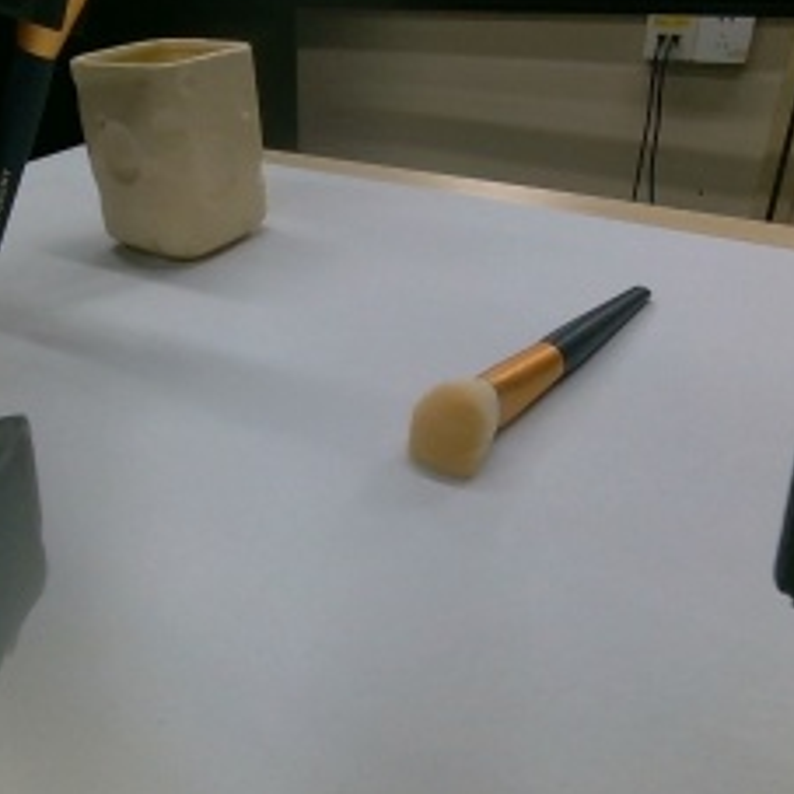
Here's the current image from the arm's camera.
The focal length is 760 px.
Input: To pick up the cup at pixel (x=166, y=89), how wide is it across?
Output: around 97 mm
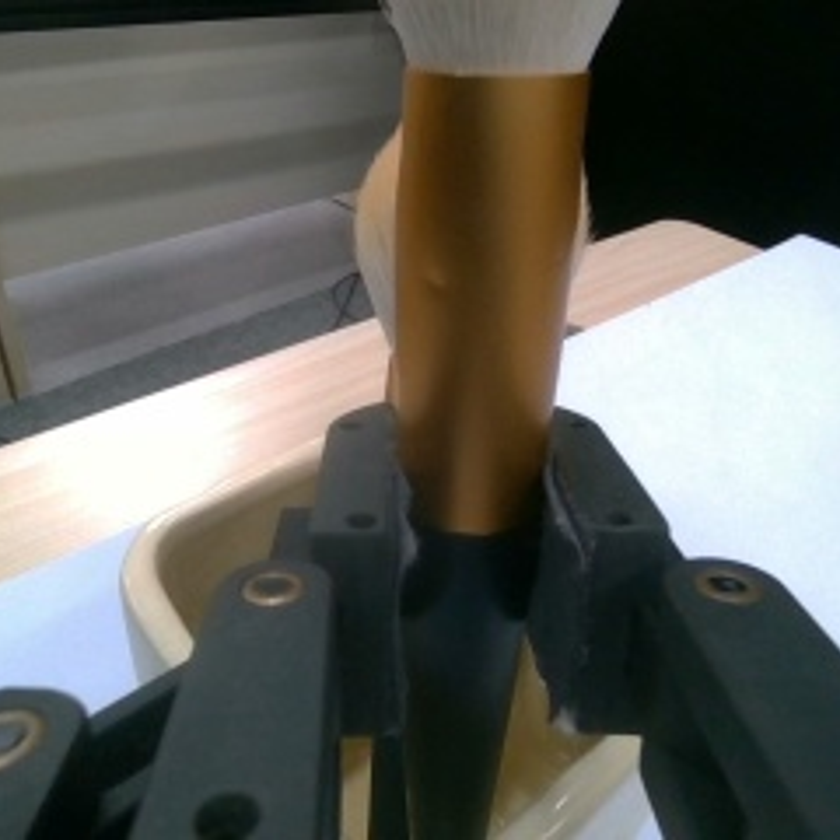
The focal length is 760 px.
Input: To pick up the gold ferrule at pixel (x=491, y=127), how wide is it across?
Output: around 18 mm
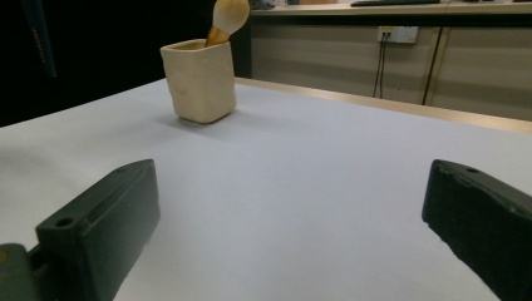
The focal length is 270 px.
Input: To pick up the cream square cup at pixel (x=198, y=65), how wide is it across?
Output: around 98 mm
